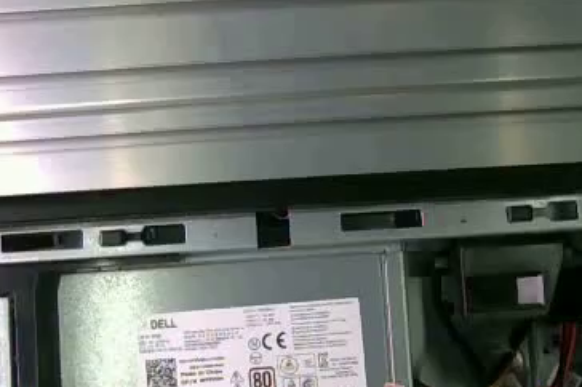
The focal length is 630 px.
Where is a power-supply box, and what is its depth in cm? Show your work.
Pixel: (232, 375)
Endpoints: (61, 383), (408, 359)
Size in the image = √((408 - 61)² + (383 - 359)²) = 348 px
Real size ≈ 11.8 cm
Depth = focal length × real size / size in the image = 630 × 11.8 / 348 = 21.4 cm
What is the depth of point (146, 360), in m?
0.215
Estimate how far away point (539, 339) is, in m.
0.346
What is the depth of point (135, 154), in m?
0.379
